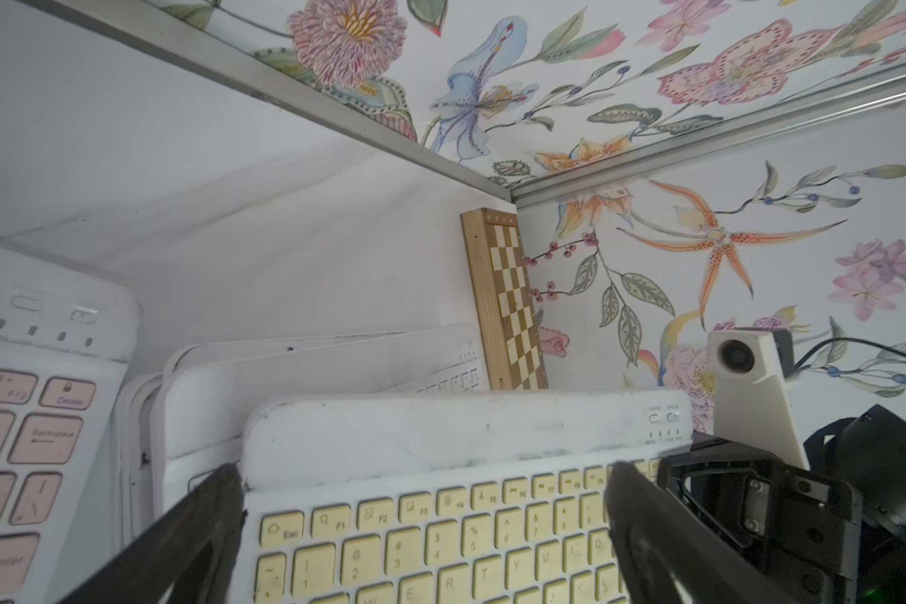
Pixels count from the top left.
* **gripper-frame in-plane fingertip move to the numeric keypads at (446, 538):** right: 0.007 metres and down: 0.061 metres
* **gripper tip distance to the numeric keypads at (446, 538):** 0.065 metres
